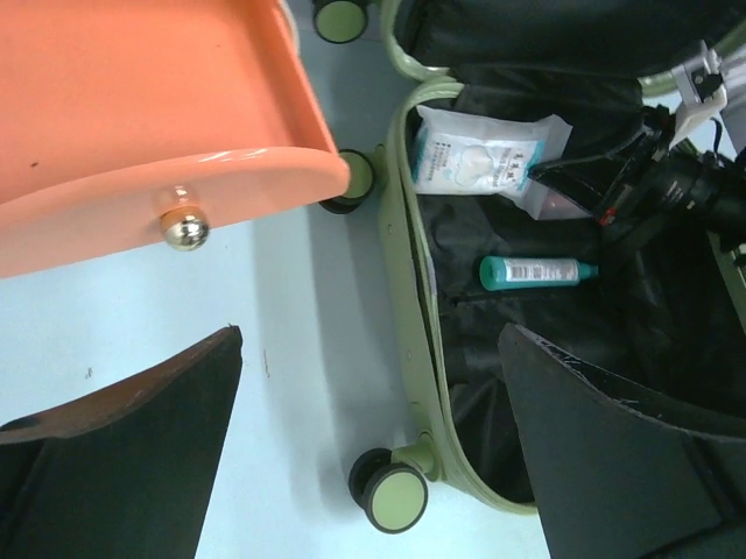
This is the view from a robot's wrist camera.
<question>Which of these two is farther away from the gripper's fingertips: the orange drawer at column 140, row 117 or the tube?</question>
<answer>The tube.</answer>
<question>Based on the image, should the gripper go left or right to approach the packet?</question>
<answer>Right.</answer>
<question>Which way must the tube move to reach the wheel, left or right?</question>
<answer>Left.</answer>
<question>Does moving the gripper forward 40 centimetres result in the fingertips passing the packet?</question>
<answer>Yes.</answer>
<question>Quick one: is the wheel closer to the lens than the orange drawer at column 140, row 117, or farther?</question>
<answer>Farther.</answer>
<question>Looking at the frame, which way is the wheel from the orange drawer at column 140, row 117, up or down?</question>
<answer>Down.</answer>
